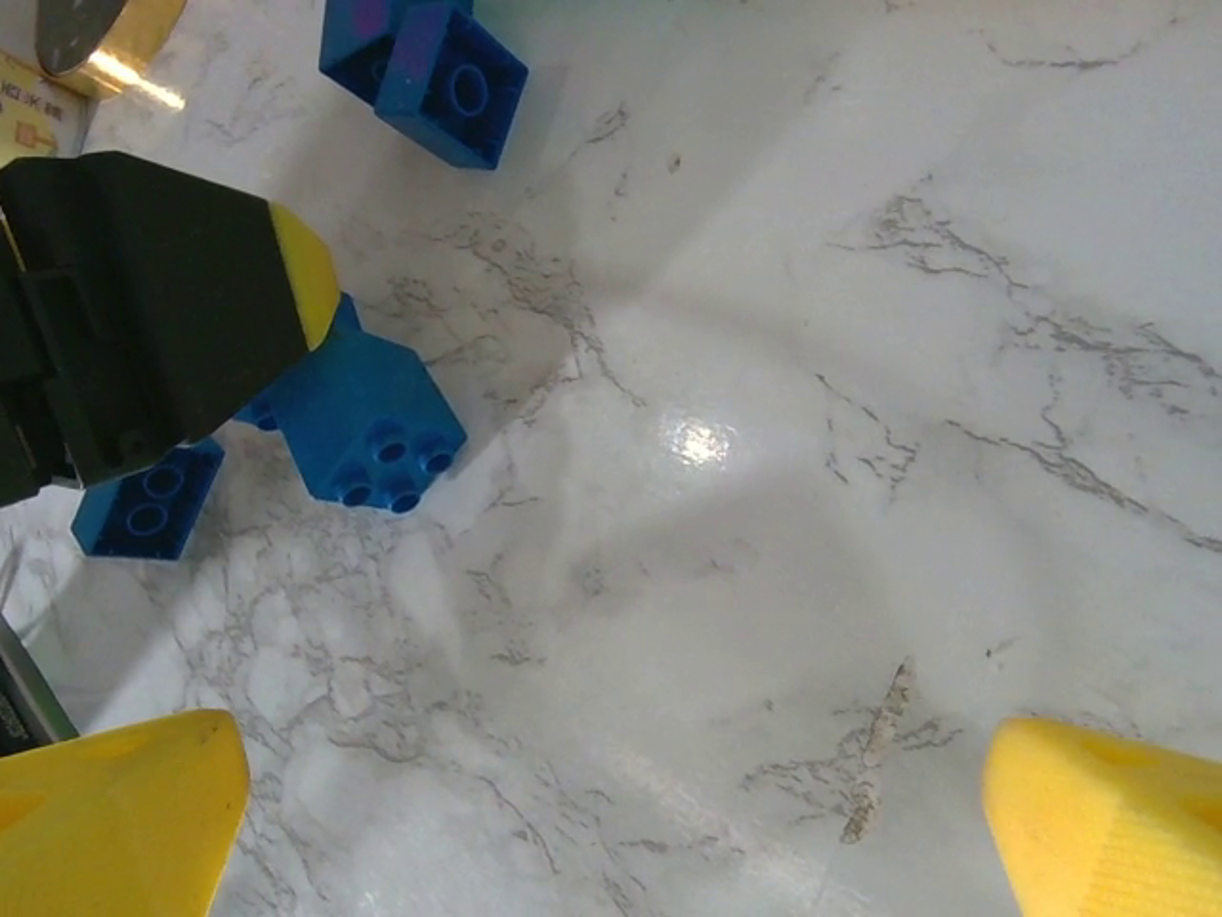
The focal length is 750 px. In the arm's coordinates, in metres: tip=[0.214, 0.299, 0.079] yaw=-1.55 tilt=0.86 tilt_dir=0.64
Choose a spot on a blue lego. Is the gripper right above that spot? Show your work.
Blue lego: at (138, 516)
Spot straight below the gripper: (805, 715)
Gap right in the picture: about -0.231 m
Gap up in the picture: about 0.057 m
Picture right, in the arm's axes = (cos(yaw), sin(yaw)) = (cos(-1.55), sin(-1.55)) = (0.021, -1.000)
Picture up, in the arm's axes = (-sin(yaw), cos(yaw)) = (1.000, 0.021)
Move = gap right * picture right + gap up * picture up = -0.231 * (0.021, -1.000) + 0.057 * (1.000, 0.021) = (0.052, 0.232) m
Goal = tip + move = (0.214, 0.299) + (0.052, 0.232) = (0.266, 0.531) m
Distance to move = sqrt(0.052^2 + 0.232^2) = 0.238 m
Lined up (within 0.02 m)? 0.238 >= 0.02, so no
